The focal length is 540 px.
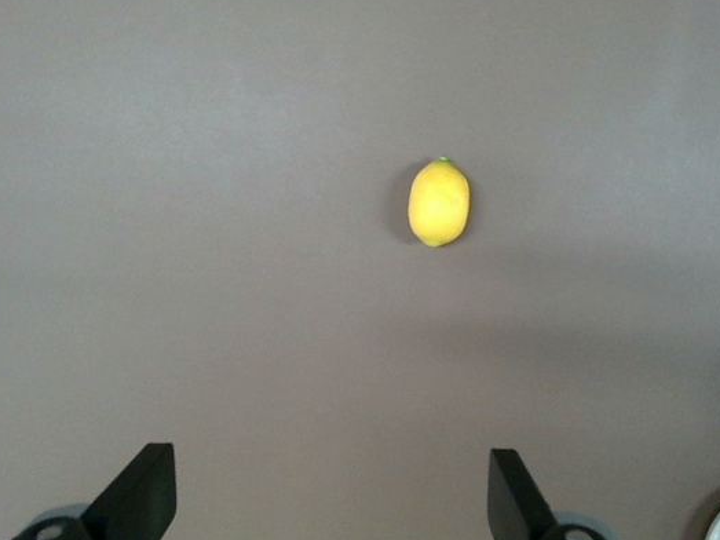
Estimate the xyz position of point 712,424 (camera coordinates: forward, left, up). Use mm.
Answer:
(622, -419, -184)

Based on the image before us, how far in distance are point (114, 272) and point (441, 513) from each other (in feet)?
1.598

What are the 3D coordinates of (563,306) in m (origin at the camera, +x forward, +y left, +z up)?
(0.605, -0.233, -0.042)

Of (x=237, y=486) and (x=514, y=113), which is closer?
(x=514, y=113)

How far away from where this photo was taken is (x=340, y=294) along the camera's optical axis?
0.613m

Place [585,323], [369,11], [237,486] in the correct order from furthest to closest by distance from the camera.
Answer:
[237,486] → [585,323] → [369,11]

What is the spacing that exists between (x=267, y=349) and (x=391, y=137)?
281 millimetres

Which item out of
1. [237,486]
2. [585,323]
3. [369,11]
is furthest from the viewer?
[237,486]

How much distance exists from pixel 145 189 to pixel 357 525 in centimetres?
47.7

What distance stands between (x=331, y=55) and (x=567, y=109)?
261 mm

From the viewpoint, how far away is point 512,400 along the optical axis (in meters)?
0.626

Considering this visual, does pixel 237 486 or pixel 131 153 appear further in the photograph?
pixel 237 486

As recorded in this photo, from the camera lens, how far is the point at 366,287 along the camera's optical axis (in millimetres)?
610

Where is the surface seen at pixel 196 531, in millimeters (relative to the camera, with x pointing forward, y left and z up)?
(670, 207, -330)

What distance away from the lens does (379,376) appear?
62.7cm

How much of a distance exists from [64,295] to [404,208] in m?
0.409

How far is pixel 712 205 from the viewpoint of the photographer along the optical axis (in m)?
0.581

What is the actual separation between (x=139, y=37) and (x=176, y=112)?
0.086 meters

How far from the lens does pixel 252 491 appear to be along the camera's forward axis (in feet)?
2.158

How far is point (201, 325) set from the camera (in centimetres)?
62.5

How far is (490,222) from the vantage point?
1.946 ft

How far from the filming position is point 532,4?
0.554 m
